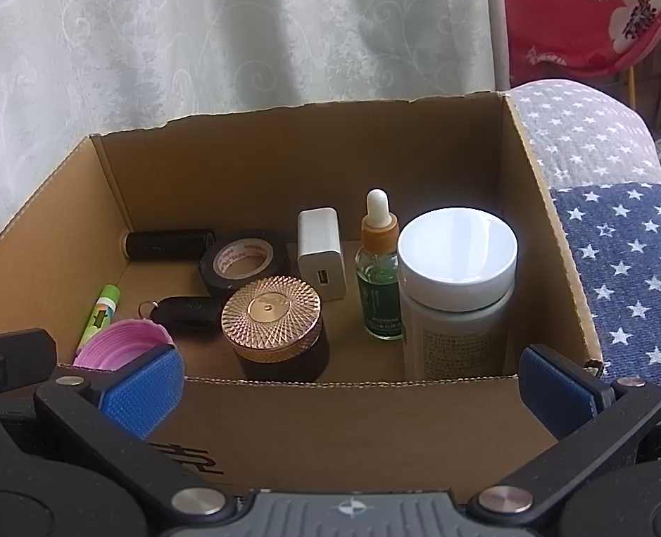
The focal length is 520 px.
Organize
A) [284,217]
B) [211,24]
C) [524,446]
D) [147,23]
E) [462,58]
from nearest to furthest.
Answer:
[524,446] → [284,217] → [147,23] → [211,24] → [462,58]

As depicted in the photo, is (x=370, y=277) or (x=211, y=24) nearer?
(x=370, y=277)

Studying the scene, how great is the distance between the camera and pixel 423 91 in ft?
3.712

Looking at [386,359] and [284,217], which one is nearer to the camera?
[386,359]

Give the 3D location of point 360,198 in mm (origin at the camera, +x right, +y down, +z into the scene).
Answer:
(21, -49, 366)

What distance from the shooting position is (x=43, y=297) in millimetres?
306

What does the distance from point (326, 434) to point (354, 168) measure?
204 millimetres

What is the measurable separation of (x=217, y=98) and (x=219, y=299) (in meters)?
0.689

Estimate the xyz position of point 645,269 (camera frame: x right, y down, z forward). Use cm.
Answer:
(21.5, 0.5, 31.4)

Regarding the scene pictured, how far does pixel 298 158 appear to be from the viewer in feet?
1.154

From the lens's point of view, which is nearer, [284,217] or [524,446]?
[524,446]

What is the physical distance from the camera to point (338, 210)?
0.376 meters

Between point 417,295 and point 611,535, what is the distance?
0.656 ft

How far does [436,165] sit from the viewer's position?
339mm

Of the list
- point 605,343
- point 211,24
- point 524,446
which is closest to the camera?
point 524,446

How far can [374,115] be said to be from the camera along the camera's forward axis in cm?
32.2

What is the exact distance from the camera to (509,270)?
0.785 ft

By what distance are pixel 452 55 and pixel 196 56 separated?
1.883 feet

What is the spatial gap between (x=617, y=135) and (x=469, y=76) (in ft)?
2.396

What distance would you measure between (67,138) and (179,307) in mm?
339

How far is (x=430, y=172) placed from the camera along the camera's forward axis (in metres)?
0.343

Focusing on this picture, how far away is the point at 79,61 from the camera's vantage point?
54.1 cm

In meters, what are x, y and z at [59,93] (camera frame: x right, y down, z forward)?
(-0.313, -0.193, 0.519)
